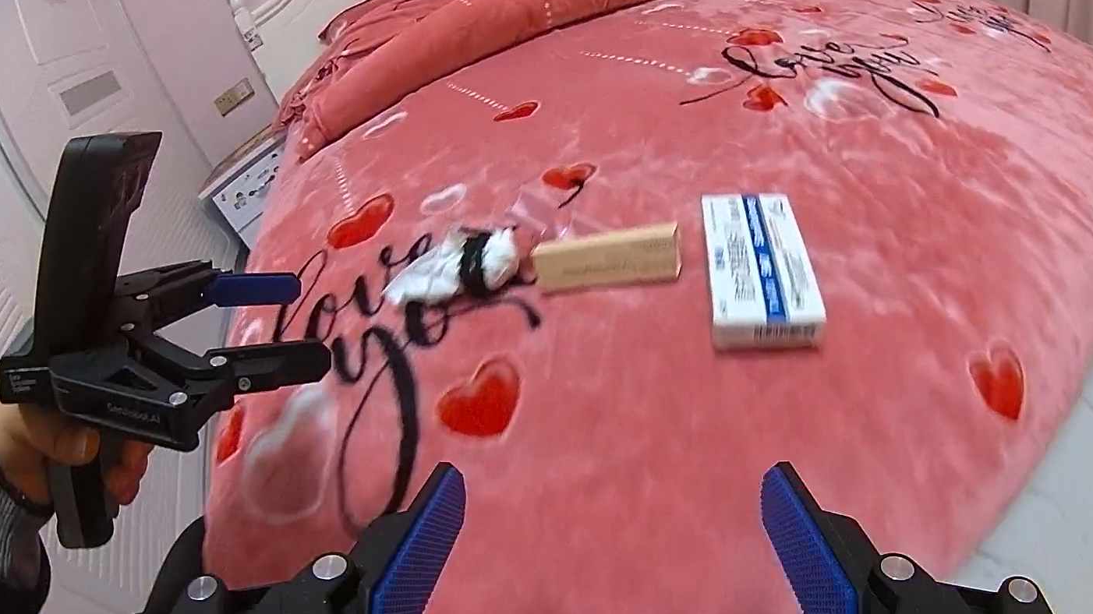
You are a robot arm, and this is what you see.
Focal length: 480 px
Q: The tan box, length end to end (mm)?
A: Around 91 millimeters.
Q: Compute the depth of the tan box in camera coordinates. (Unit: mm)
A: Around 279 millimeters.
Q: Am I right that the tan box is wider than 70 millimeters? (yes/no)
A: No.
